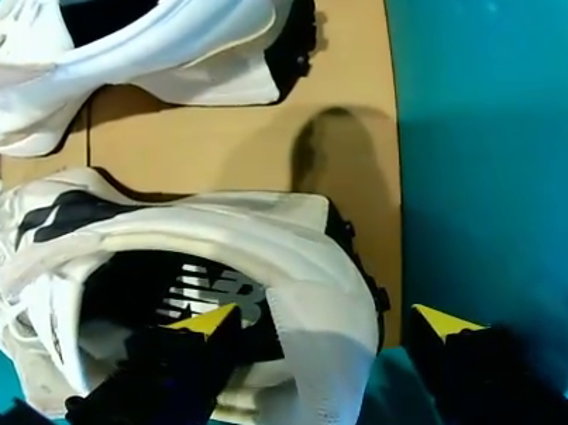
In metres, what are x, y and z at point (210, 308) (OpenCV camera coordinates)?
(-0.036, 0.046, 0.135)

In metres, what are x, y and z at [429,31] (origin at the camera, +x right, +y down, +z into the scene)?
(0.063, -0.082, 0.104)

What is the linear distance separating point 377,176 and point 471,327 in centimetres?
10.8

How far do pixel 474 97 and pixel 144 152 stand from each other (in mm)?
179

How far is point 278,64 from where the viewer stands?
0.14 metres

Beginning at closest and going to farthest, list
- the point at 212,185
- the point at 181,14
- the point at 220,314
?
the point at 181,14 → the point at 220,314 → the point at 212,185

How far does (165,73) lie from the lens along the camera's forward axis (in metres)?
0.12

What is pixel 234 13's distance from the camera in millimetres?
84

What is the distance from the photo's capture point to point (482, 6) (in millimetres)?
62

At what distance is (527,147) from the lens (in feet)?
0.19

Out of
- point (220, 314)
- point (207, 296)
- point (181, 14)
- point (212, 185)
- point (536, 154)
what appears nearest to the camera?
point (536, 154)

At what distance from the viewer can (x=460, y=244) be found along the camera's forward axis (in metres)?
0.10

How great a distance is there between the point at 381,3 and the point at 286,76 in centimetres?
8.7

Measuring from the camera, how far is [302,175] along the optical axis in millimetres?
168

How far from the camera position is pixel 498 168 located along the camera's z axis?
0.242ft

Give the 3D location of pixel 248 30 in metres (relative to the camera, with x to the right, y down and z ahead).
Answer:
(-0.016, -0.069, 0.098)

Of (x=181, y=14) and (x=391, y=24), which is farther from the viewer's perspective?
(x=391, y=24)

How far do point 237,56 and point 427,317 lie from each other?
13.0 cm

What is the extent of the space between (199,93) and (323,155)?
7.9cm

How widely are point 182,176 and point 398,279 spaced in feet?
0.48

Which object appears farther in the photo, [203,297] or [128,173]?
[128,173]

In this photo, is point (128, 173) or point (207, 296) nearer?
point (207, 296)

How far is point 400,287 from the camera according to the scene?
0.565 feet
